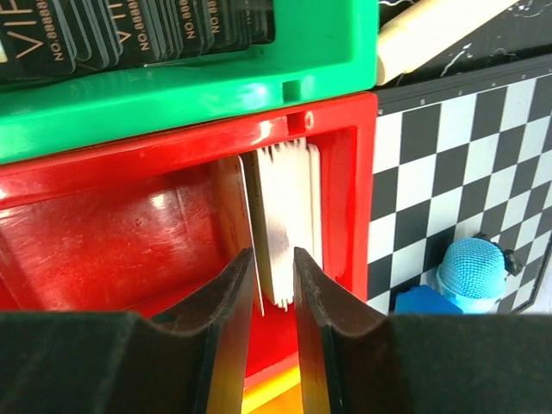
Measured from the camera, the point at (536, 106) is 0.273 m away.
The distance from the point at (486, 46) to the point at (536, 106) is 0.073 m.
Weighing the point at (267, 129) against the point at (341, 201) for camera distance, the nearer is the point at (267, 129).
